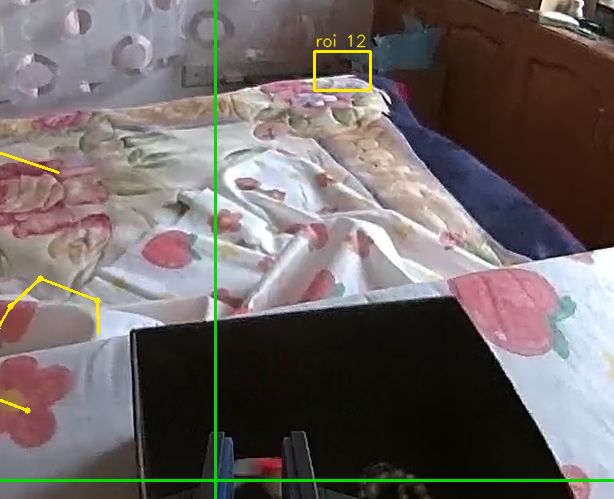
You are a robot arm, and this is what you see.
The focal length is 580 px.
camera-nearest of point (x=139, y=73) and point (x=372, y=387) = point (x=372, y=387)
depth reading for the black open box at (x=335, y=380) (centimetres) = 22
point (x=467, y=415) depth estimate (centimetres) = 21
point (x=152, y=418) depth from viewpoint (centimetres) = 20
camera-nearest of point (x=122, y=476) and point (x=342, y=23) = point (x=122, y=476)
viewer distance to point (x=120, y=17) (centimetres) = 174
